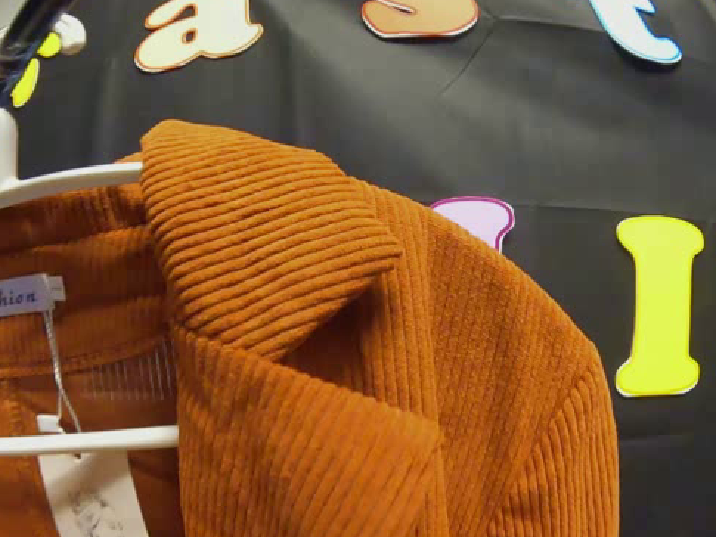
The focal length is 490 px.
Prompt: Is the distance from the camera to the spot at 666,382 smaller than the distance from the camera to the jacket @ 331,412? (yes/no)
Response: No.

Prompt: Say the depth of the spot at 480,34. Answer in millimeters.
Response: That's 644 mm.

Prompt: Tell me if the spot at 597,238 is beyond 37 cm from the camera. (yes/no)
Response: Yes.

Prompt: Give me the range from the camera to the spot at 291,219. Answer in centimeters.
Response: Looks like 12.3 cm.

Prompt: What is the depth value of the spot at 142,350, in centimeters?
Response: I'd estimate 14.1 cm.

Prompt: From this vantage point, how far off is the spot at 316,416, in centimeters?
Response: The camera is 10.7 cm from the spot at 316,416.

